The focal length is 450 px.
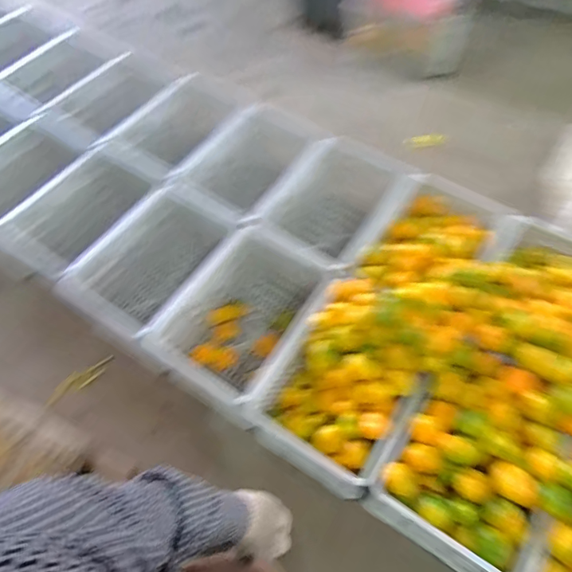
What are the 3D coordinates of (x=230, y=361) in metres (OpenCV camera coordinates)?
(-0.187, 0.254, 1.525)

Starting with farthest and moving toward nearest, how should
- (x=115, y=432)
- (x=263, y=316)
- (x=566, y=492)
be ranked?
(x=263, y=316)
(x=115, y=432)
(x=566, y=492)

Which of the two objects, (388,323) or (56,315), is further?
(56,315)

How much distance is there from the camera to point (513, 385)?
3.696ft

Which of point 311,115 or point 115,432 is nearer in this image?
point 115,432

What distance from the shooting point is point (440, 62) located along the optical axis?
2135 millimetres

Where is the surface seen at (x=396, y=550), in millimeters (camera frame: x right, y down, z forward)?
(291, 698, 1195)

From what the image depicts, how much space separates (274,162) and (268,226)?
0.412 meters

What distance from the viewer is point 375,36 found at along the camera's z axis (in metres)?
2.198

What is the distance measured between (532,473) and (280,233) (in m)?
1.006

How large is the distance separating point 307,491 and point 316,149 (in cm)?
108.5

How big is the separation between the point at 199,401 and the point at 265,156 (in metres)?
0.973

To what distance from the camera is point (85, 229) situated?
1831mm

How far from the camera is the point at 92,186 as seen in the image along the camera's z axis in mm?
1733

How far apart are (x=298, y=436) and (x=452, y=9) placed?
6.520 feet

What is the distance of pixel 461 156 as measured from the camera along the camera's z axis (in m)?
2.054

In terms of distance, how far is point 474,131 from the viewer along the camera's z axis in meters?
2.167

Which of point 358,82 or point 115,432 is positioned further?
point 358,82

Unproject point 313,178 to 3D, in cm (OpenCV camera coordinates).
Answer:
(9.8, -38.3, 161.8)

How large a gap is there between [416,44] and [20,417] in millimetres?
2183

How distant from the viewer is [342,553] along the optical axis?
1204 millimetres

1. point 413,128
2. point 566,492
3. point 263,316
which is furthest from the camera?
point 413,128

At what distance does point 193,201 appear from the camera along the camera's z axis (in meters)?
1.680
